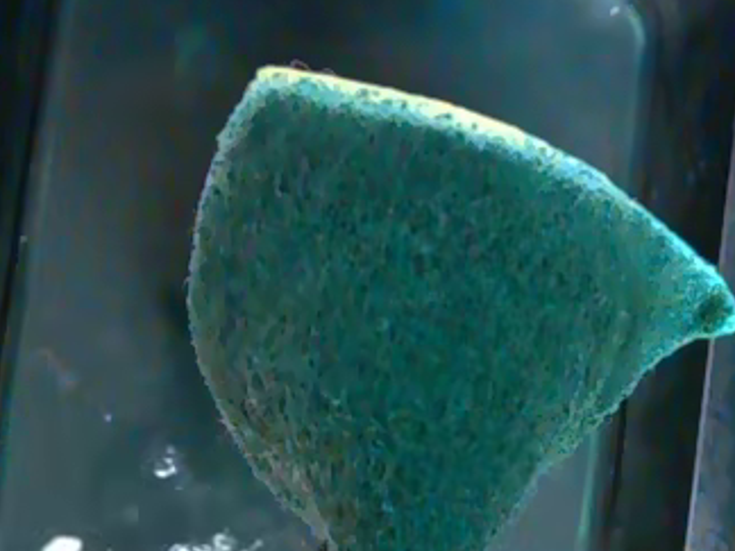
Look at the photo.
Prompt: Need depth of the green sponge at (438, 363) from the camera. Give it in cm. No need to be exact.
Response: roughly 7 cm

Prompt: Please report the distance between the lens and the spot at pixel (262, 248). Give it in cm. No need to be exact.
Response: roughly 7 cm

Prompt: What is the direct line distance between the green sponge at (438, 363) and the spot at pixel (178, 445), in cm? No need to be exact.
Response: roughly 15 cm

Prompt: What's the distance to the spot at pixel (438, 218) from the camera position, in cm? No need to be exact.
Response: roughly 7 cm

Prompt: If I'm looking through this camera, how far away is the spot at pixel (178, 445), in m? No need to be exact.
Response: roughly 0.20 m

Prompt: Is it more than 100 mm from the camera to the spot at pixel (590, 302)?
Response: no

